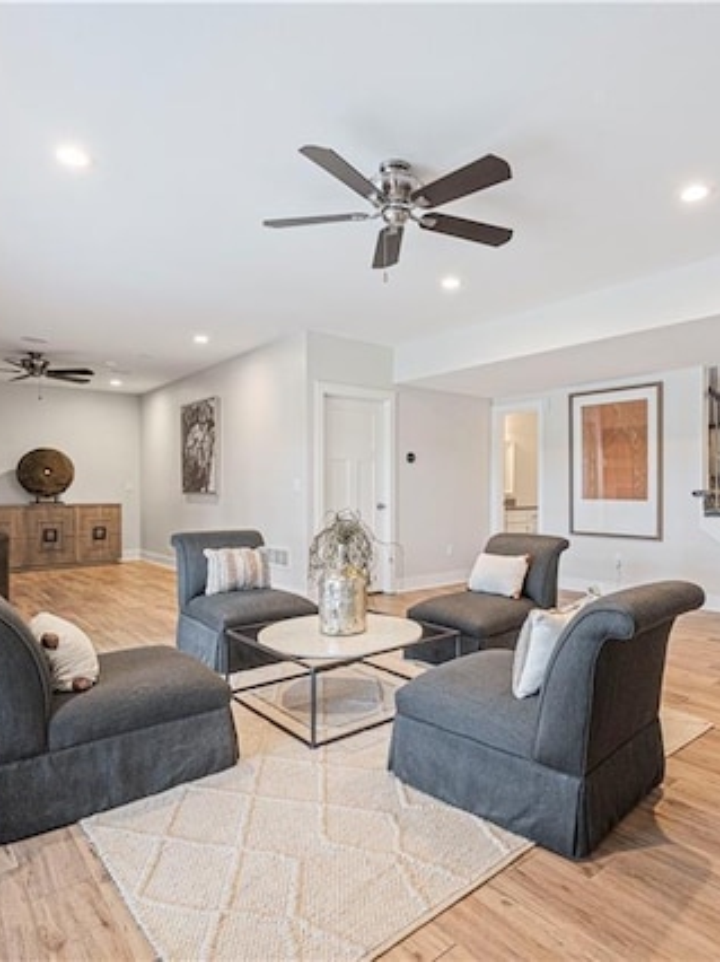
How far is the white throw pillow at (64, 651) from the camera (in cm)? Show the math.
Edge pixels: (47, 611), (82, 690)
Real span ≈ 32.6 cm
Span in pixels = √((82 − 47)² + (690 − 611)²) = 86 px
Focal length ≈ 630 px
Depth = focal length × real span ÷ span in pixels = 630 × 32.6 ÷ 86 = 238.8 cm
